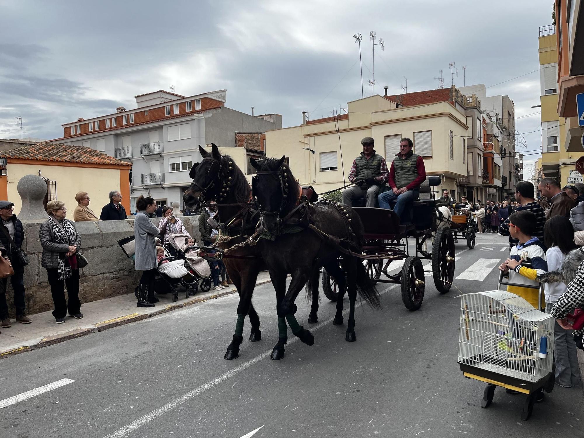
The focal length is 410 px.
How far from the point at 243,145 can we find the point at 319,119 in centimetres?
746

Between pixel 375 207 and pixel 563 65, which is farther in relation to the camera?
pixel 563 65

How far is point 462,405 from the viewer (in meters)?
3.35

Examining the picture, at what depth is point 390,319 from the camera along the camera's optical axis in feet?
19.3

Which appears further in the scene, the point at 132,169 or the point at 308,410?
the point at 132,169

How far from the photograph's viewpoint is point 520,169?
78688 mm

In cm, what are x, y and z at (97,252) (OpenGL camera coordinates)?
(-356, -62, -749)

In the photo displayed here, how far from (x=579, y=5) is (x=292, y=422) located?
16.6ft

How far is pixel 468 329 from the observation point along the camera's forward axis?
3303 mm

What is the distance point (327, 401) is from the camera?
3469 mm

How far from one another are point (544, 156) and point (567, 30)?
21.6 meters

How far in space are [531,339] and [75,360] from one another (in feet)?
15.4

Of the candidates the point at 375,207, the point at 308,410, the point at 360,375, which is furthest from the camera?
the point at 375,207

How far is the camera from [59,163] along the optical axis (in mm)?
19672

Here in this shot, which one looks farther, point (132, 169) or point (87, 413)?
point (132, 169)

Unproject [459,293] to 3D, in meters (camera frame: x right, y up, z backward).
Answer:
(3.09, -1.38, -7.54)

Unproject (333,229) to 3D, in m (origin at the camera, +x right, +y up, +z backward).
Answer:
(0.53, -0.13, -5.17)

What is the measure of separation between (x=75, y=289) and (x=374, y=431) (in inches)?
204

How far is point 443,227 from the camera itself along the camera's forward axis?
752 centimetres

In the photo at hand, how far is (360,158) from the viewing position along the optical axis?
6.90 meters

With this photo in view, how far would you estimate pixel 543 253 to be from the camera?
3561mm

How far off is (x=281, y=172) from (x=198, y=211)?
1118 mm

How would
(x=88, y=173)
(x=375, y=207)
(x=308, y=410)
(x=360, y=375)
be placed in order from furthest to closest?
(x=88, y=173), (x=375, y=207), (x=360, y=375), (x=308, y=410)
